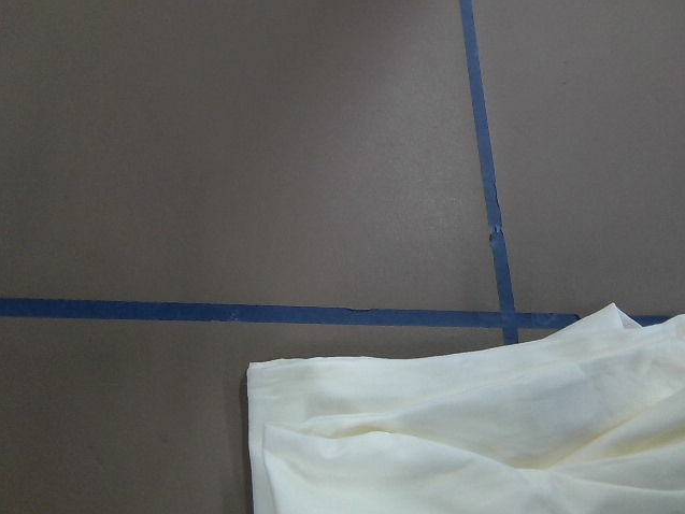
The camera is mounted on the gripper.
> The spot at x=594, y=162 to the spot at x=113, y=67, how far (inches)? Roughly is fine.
I'd say 13 in.
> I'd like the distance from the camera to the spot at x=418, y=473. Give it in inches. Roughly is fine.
It's about 10 in away.
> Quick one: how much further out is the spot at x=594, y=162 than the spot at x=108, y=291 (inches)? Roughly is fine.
Looks like 3 in.
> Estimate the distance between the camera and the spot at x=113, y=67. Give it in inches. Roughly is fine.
Depth: 13 in.
